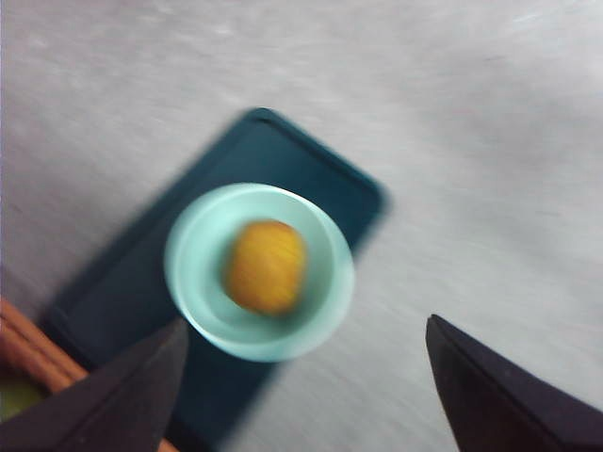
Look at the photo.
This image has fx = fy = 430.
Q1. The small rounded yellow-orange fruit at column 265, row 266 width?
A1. roughly 6.0 centimetres

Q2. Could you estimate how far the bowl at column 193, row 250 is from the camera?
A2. roughly 31.2 centimetres

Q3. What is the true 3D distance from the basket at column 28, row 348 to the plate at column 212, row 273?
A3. roughly 12.5 centimetres

